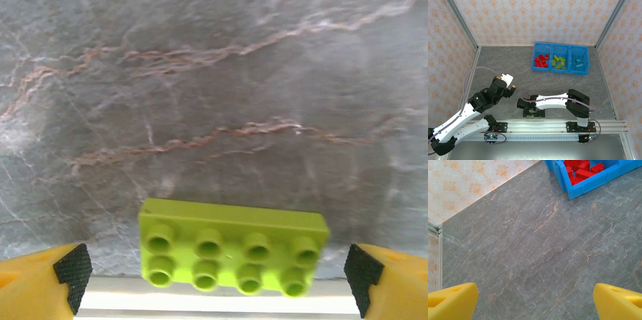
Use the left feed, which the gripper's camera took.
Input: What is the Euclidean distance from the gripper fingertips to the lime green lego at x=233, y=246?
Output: 9 millimetres
